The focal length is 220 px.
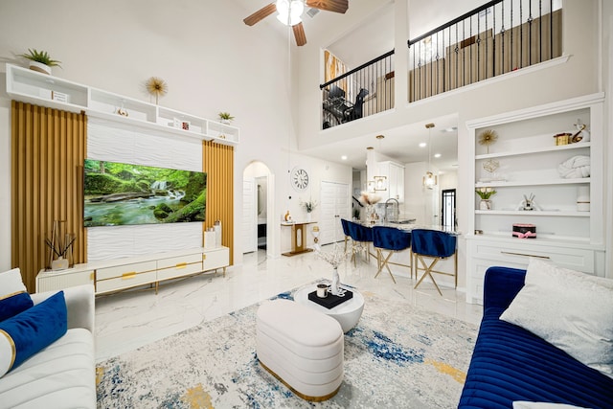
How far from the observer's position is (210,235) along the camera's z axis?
390cm

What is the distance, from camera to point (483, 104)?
10.0ft

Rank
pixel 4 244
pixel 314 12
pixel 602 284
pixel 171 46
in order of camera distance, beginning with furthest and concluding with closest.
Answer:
1. pixel 314 12
2. pixel 171 46
3. pixel 4 244
4. pixel 602 284

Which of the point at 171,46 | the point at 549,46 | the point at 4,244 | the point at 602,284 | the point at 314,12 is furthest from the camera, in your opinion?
the point at 314,12

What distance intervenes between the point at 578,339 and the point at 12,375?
2.90 meters

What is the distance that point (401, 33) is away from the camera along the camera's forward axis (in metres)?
3.84

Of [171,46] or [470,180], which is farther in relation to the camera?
[171,46]

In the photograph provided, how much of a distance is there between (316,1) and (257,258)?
15.4 ft

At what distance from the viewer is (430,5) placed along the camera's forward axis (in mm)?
4359

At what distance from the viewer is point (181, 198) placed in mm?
3689

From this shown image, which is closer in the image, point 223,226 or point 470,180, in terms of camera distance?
point 470,180

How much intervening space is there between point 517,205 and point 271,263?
4.15 m

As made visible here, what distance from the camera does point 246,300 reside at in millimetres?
2957

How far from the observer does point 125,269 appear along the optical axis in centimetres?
287

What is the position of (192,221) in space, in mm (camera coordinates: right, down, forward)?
(-1963, 296, 3812)

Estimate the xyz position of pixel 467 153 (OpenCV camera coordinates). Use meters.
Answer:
(2.24, -0.70, 3.08)

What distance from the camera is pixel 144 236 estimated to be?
3.36 m

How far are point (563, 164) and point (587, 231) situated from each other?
2.56 ft

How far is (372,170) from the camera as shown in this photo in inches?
217

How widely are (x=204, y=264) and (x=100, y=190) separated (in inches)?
68.0

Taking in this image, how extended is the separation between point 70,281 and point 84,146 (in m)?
1.70

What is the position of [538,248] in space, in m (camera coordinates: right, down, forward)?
(2.56, 0.49, 2.45)

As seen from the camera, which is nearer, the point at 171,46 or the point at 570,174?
the point at 570,174
